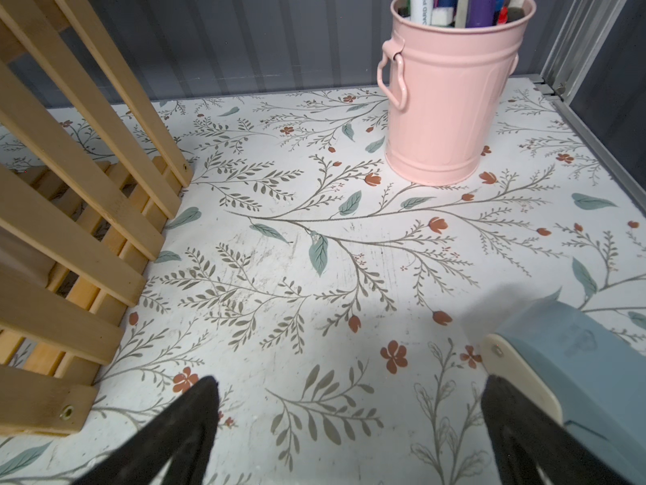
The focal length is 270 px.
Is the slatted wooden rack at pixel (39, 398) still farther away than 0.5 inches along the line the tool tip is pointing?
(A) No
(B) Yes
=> B
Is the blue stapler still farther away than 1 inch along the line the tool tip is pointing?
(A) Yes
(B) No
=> B
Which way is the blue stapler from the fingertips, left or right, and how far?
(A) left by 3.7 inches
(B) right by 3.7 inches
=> B
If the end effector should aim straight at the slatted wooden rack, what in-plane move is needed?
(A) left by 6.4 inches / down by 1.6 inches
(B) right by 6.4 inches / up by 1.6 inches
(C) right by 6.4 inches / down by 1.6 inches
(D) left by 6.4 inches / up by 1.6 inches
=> A
